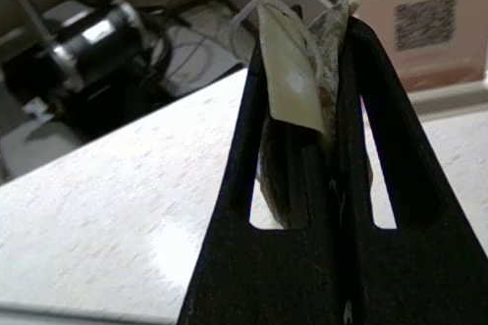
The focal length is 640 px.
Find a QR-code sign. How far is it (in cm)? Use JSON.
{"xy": [423, 18], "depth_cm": 45.0}
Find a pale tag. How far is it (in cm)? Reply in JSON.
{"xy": [293, 64], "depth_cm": 9.8}
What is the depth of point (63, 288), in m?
0.427
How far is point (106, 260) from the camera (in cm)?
43.8
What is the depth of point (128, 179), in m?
0.488
